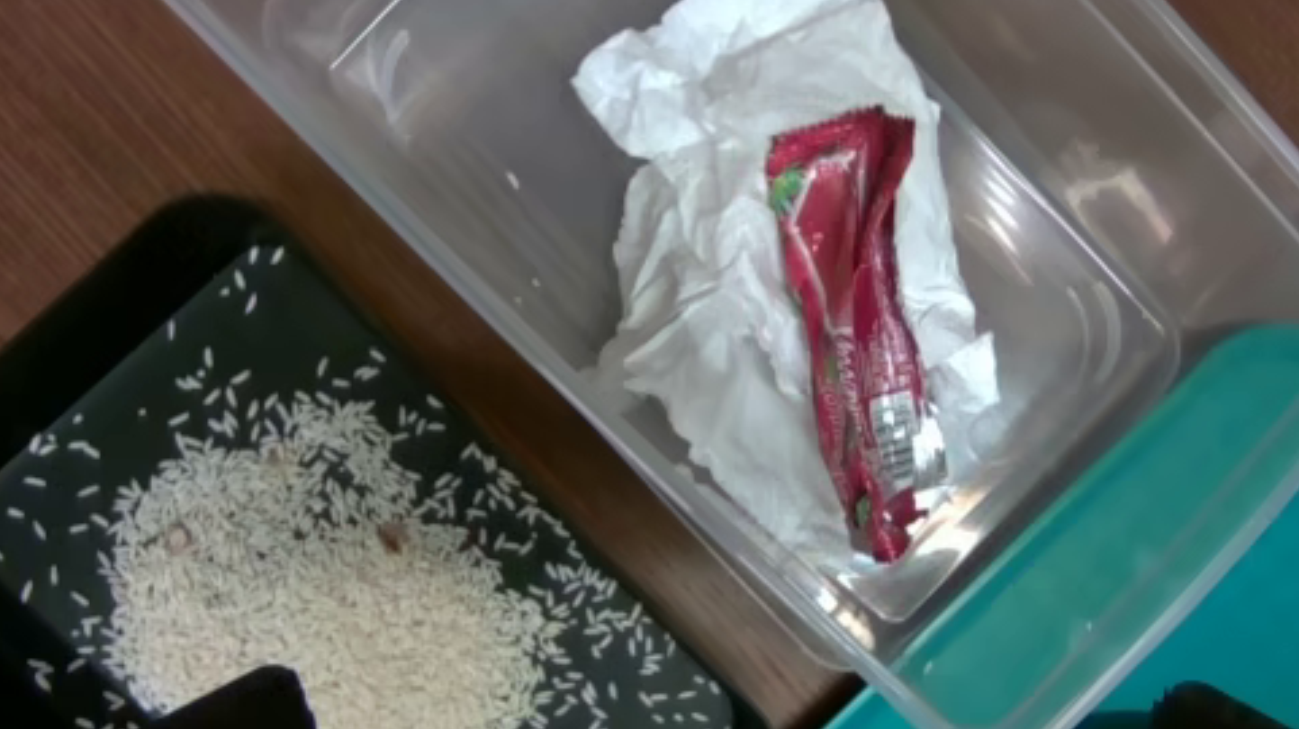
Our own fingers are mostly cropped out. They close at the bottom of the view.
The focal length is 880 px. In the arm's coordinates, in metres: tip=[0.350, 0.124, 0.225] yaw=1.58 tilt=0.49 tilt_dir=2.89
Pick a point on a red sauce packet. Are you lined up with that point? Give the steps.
Red sauce packet: pixel (835, 160)
Spot straight below the gripper: (648, 506)
Gap right in the picture ≈ 0.054 m
Gap up in the picture ≈ 0.114 m
Picture right, in the arm's axes = (cos(yaw), sin(yaw)) = (cos(1.58), sin(1.58)) = (-0.009, 1.000)
Picture up, in the arm's axes = (-sin(yaw), cos(yaw)) = (-1.000, -0.009)
Move = gap right × picture right + gap up × picture up = 0.054 × (-0.009, 1.000) + 0.114 × (-1.000, -0.009) = (-0.114, 0.053) m
Goal = tip + move = (0.350, 0.124) + (-0.114, 0.053) = (0.236, 0.177) m
Length of the move = √((-0.114)² + 0.053²) = 0.126 m
Lined up (within 0.02 m)? 0.126 ≥ 0.02, so no
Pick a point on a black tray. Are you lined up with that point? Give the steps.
Black tray: pixel (122, 336)
Spot straight below the gripper: (648, 506)
Gap right in the picture ≈ -0.180 m
Gap up in the picture ≈ 0.060 m
Picture right, in the arm's axes = (cos(yaw), sin(yaw)) = (cos(1.58), sin(1.58)) = (-0.009, 1.000)
Picture up, in the arm's axes = (-sin(yaw), cos(yaw)) = (-1.000, -0.009)
Move = gap right × picture right + gap up × picture up = -0.180 × (-0.009, 1.000) + 0.060 × (-1.000, -0.009) = (-0.058, -0.181) m
Goal = tip + move = (0.350, 0.124) + (-0.058, -0.181) = (0.292, -0.057) m
Length of the move = √((-0.058)² + (-0.181)²) = 0.190 m
Lined up (within 0.02 m)? 0.190 ≥ 0.02, so no
